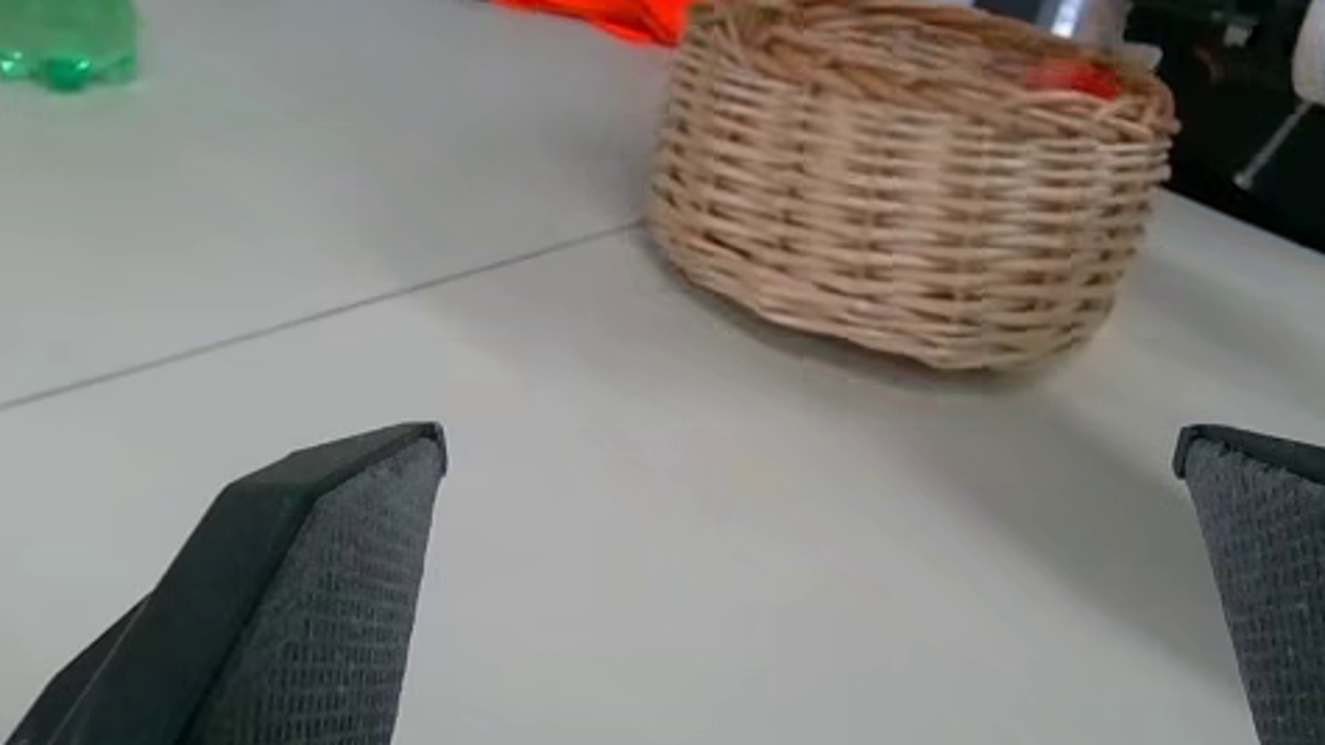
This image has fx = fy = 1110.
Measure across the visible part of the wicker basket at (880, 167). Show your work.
Actual size ≈ 17.6 cm
Endpoints: (671, 100), (1136, 249)
Size in the image = √((1136 - 671)² + (249 - 100)²) = 488 px
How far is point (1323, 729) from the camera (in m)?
0.079
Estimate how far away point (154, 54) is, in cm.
51.8
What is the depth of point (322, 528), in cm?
7.5
